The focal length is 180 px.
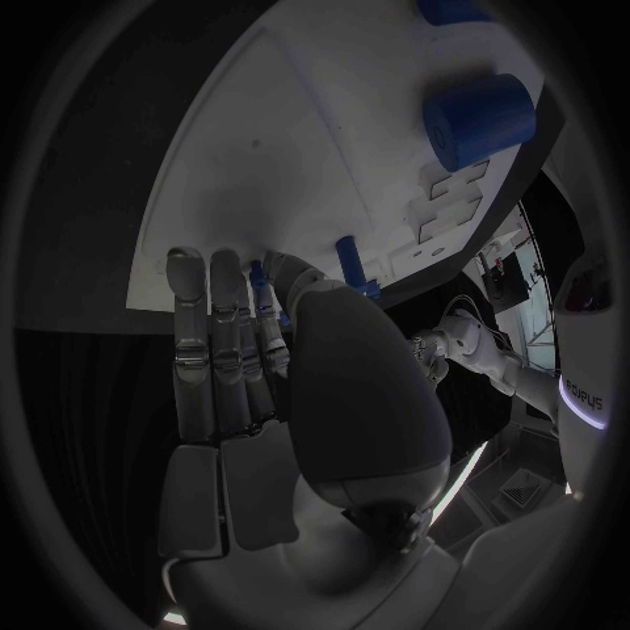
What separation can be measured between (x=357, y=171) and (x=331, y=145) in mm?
37

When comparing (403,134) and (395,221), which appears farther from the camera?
(395,221)

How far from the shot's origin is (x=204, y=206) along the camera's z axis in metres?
0.069

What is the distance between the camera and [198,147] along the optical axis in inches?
1.80

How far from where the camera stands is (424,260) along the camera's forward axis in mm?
257

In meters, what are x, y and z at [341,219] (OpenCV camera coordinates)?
(0.021, -0.051, 0.111)

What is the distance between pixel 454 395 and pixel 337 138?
149.1cm

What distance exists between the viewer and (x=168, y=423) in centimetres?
50.2

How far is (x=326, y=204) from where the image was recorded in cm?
9.5

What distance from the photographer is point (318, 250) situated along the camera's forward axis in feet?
0.443

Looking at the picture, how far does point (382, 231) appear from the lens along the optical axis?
0.520 feet

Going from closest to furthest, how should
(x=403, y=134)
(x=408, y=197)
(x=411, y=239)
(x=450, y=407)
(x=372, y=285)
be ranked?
1. (x=403, y=134)
2. (x=408, y=197)
3. (x=411, y=239)
4. (x=372, y=285)
5. (x=450, y=407)

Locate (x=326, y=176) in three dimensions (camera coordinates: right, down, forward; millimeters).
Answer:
(8, -55, 78)

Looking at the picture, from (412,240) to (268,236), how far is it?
6.99 inches

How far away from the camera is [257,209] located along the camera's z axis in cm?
8.4

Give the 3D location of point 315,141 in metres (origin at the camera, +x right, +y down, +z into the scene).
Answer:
(0.002, -0.058, 0.060)

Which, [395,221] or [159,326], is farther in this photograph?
[159,326]

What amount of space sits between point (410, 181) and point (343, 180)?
2.55 inches

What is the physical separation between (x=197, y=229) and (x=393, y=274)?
28.8cm

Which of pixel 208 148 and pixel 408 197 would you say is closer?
pixel 208 148

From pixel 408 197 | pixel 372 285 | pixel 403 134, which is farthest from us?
pixel 372 285

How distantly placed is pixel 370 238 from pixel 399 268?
15.2 cm

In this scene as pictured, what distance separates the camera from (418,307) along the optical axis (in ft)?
3.603
